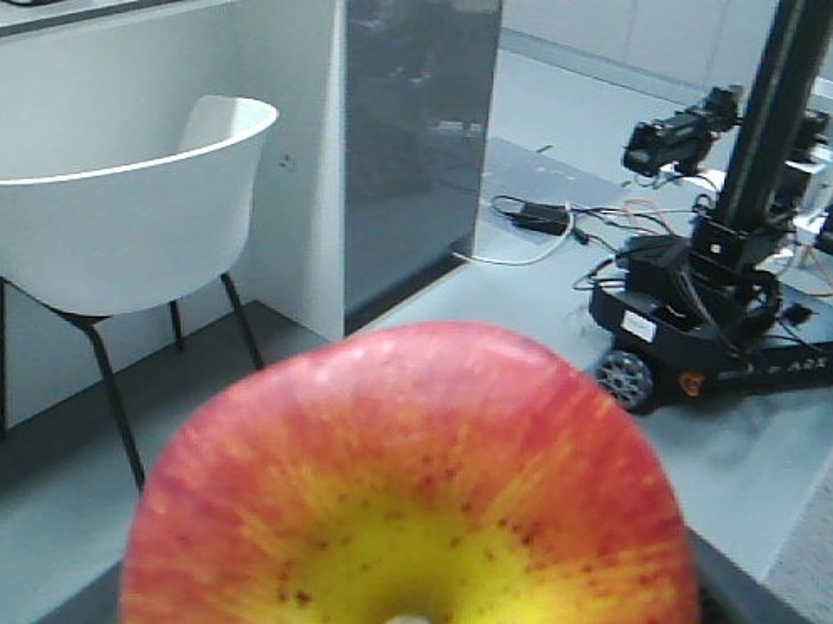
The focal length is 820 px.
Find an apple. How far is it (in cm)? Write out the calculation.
Pixel: (410, 586)
Edges: (124, 562), (691, 562)
Size in pixels = 691 − 124 = 567 px
Actual size ≈ 6.0 cm
Depth = focal length × actual size ÷ size in pixels = 820 × 6.0 ÷ 567 = 8.7 cm
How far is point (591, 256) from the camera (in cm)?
263.3
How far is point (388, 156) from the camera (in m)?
2.00
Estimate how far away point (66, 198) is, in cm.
119.6
